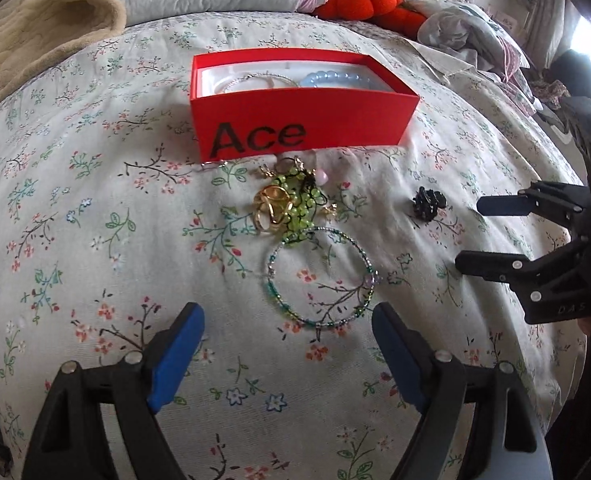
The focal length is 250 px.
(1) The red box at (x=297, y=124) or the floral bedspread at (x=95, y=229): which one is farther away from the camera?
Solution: the red box
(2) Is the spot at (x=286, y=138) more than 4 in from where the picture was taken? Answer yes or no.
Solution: yes
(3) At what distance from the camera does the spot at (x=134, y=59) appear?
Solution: about 26.1 cm
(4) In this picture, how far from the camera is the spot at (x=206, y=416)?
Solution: about 8.5 cm
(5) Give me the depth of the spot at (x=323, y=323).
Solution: about 11.9 cm
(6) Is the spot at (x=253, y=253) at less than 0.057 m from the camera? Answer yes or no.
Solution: no
